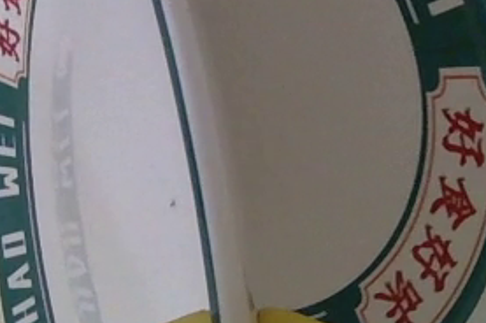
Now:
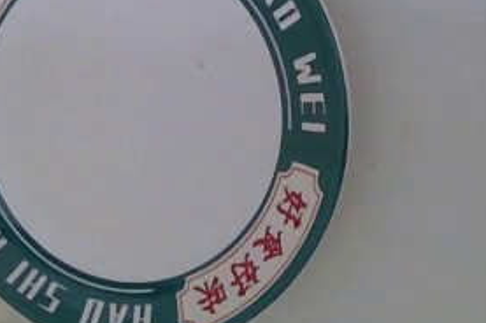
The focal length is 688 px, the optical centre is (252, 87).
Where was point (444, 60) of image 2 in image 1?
out of view
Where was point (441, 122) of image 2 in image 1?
out of view
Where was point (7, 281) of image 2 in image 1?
out of view
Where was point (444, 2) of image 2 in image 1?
out of view
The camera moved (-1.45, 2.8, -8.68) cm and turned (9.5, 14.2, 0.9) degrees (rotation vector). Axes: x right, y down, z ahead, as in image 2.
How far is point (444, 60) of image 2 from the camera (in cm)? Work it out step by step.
In image 1: out of view, so can't triangulate
Depth ≈ 23.9 cm
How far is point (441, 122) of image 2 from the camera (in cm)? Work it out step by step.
In image 1: out of view, so can't triangulate
Depth ≈ 24.0 cm
